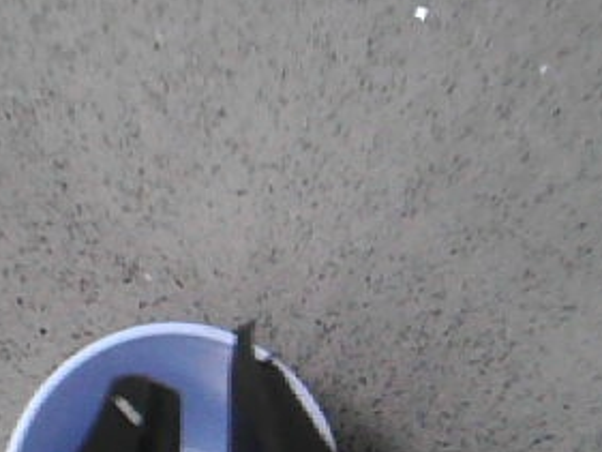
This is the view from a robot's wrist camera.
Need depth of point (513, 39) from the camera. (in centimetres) around 42.6 cm
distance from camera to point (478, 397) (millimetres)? around 372 mm
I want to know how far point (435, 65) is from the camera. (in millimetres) around 418 mm
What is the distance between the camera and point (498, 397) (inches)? around 14.7 in
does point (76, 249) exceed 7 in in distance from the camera yes
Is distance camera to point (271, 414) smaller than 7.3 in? yes
